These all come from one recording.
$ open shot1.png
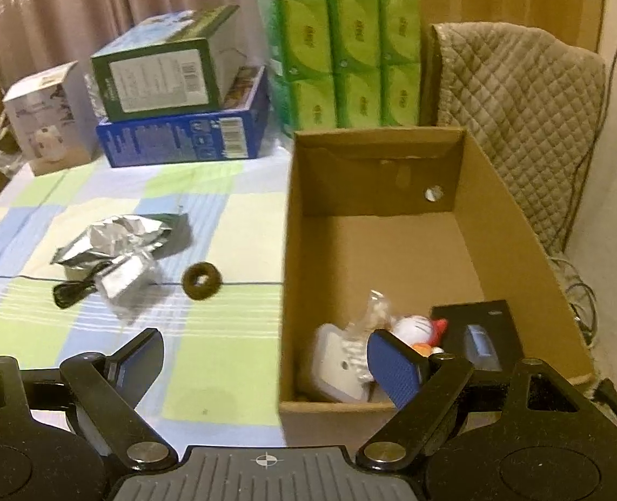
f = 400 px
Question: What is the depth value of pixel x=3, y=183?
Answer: 45.4 inches.

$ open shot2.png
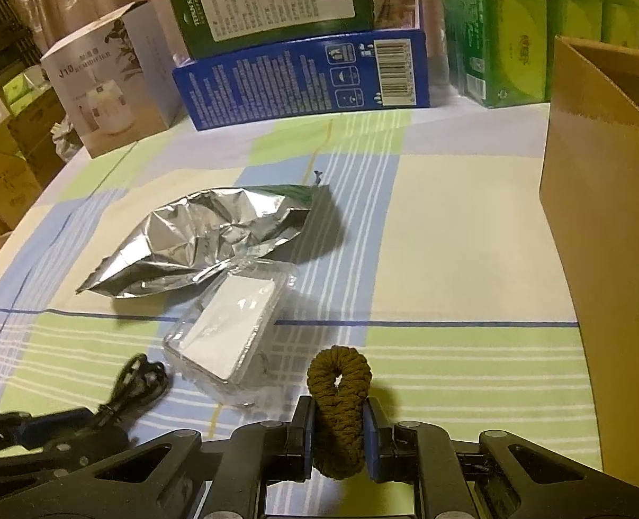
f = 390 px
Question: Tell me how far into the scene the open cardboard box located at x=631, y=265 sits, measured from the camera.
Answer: 4.9 inches.

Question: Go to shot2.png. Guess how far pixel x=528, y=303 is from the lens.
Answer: 8.2 inches.

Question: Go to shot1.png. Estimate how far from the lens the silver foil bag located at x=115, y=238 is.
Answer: 19.2 inches.

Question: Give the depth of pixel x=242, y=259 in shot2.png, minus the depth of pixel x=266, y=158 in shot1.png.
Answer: -15.7 inches.

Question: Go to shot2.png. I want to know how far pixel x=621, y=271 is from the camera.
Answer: 5.2 inches.

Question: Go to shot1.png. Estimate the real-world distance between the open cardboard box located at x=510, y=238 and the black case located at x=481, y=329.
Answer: 3.6 inches.

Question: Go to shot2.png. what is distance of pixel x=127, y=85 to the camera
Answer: 17.1 inches.

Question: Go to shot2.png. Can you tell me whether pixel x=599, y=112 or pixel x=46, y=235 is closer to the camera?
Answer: Pixel x=599, y=112.

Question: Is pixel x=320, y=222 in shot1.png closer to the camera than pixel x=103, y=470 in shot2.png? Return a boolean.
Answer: False

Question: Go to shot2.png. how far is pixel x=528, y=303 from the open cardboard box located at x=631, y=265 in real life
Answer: 3.5 inches.

